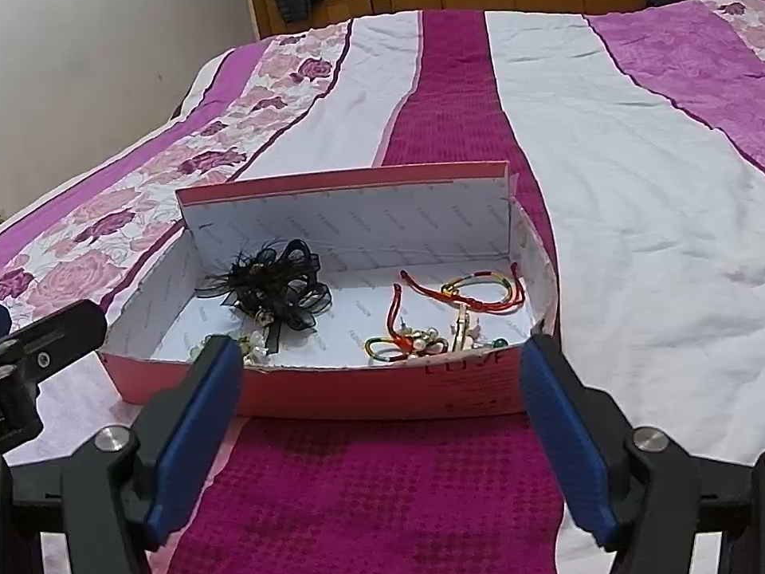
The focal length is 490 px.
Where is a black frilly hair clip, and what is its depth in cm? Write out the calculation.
Position in the image: (272, 287)
Edge pixels: (244, 255), (293, 329)
Size in pixels = sqrt((293 - 244)^2 + (329 - 255)^2) = 89 px
Physical size ≈ 6.5 cm
Depth = focal length * physical size / size in pixels = 490 * 6.5 / 89 = 35.8 cm
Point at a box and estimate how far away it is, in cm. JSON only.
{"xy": [437, 222], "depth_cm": 37.0}
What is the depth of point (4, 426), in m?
0.090
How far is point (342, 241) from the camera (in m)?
0.391
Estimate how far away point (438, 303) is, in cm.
33.7
